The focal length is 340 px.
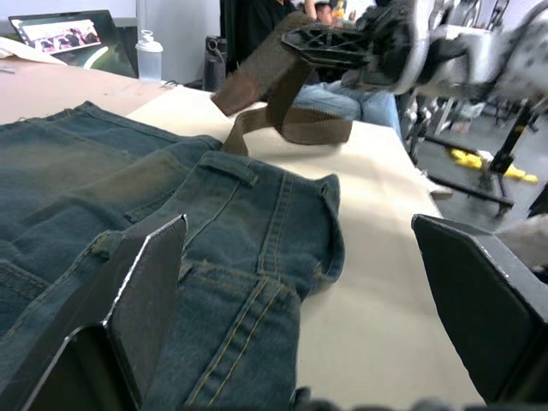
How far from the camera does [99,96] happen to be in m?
0.48

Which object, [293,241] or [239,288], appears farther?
[293,241]

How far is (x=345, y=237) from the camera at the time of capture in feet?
0.99

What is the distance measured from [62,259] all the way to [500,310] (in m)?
0.22

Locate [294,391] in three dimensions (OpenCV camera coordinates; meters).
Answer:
(0.010, 0.088, 0.159)

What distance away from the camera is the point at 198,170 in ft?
1.00

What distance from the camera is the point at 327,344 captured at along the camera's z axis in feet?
0.66

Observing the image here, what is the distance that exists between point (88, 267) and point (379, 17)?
28.4 centimetres

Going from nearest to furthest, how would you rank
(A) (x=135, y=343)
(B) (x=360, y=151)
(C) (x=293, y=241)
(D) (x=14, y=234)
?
(A) (x=135, y=343) < (D) (x=14, y=234) < (C) (x=293, y=241) < (B) (x=360, y=151)

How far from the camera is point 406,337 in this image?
0.21 m

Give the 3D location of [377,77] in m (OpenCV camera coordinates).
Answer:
(0.089, -0.109, 0.288)

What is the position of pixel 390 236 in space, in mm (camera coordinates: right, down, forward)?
(109, 29, 314)

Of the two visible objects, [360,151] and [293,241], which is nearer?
[293,241]

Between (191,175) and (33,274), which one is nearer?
(33,274)

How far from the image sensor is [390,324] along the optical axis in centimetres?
22.1

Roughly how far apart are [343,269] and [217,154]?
15.4cm

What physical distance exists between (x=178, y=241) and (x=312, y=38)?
246 mm

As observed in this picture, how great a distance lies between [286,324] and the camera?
0.575 feet

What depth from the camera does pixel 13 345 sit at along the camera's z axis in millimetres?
155

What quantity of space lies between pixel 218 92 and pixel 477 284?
0.28 metres

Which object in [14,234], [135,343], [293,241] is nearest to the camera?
[135,343]

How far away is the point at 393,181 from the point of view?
0.42 meters

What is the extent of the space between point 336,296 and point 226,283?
8.8cm
